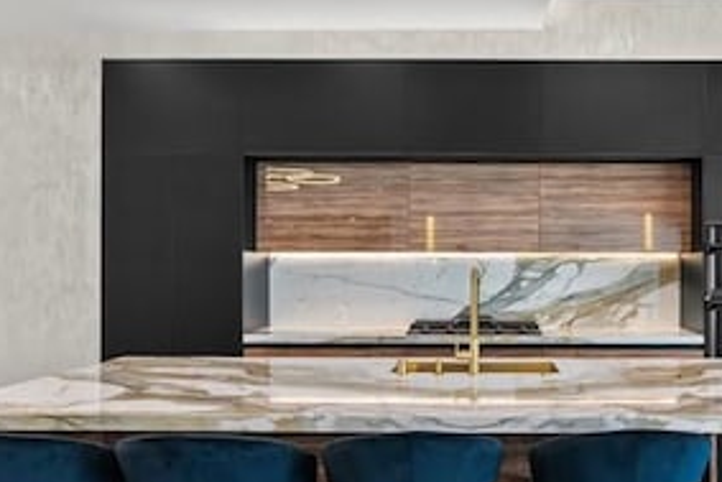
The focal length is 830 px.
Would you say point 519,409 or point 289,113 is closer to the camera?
point 519,409

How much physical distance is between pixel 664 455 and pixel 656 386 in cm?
61

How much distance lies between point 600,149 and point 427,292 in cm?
150

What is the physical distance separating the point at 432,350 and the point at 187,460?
3.04m

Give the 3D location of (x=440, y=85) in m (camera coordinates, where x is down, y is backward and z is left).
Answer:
(-0.96, -5.14, -0.51)

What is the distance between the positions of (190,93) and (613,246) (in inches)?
111

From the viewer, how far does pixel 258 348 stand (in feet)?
17.2

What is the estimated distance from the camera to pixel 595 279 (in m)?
5.41

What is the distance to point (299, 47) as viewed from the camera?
5.84m

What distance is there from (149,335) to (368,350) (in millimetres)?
1408

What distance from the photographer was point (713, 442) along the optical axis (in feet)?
7.67

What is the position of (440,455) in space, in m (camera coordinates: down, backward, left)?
(0.55, -2.11, -0.21)

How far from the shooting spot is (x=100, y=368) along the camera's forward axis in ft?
11.0

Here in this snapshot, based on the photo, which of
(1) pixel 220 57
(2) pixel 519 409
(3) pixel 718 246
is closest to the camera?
(2) pixel 519 409

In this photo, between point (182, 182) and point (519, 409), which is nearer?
point (519, 409)

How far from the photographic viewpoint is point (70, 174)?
6224 millimetres

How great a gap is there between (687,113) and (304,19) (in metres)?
2.51

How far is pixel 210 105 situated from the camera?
17.7 feet

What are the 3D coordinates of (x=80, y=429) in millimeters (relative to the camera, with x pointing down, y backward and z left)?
(534, -2482, 774)

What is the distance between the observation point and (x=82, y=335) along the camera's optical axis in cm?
626

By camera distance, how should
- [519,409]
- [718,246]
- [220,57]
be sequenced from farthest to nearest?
[220,57], [718,246], [519,409]

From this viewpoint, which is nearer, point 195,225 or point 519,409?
point 519,409

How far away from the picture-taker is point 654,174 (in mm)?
5179
